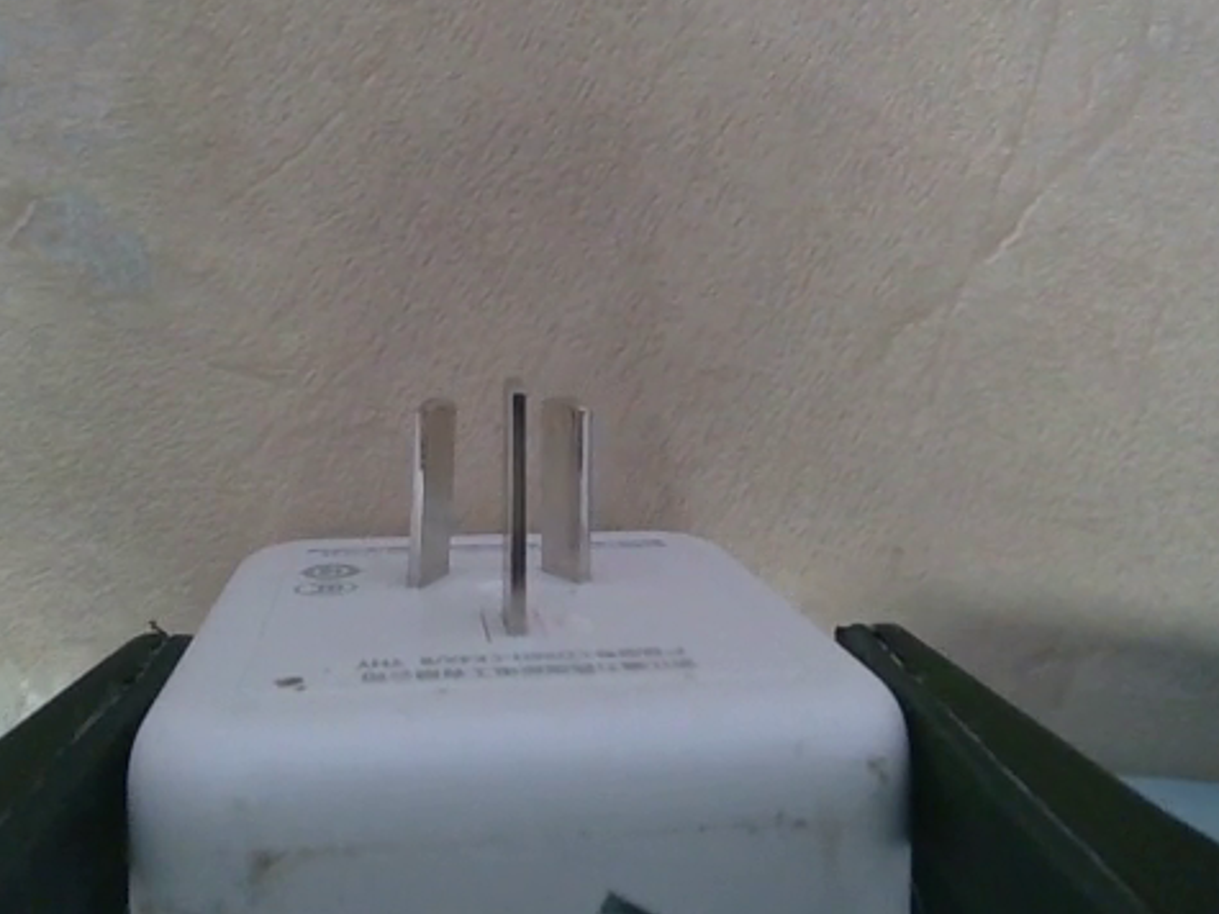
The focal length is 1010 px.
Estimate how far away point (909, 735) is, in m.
0.071
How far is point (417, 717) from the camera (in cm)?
7.1
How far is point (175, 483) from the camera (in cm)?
12.0
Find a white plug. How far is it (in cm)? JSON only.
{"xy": [460, 745], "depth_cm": 6.9}
